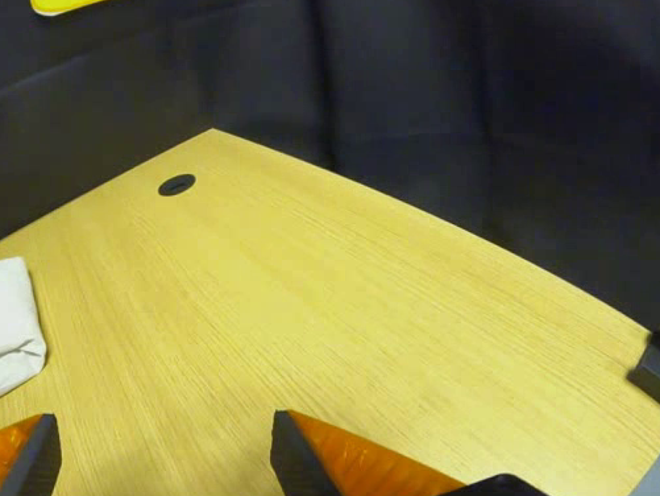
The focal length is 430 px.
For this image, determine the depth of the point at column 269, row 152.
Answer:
23.3 inches
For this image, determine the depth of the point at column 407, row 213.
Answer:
16.6 inches
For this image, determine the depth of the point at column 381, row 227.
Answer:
16.2 inches
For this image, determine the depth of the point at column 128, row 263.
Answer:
16.6 inches
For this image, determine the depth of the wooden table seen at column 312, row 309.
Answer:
13.3 inches
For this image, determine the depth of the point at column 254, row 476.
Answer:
8.9 inches
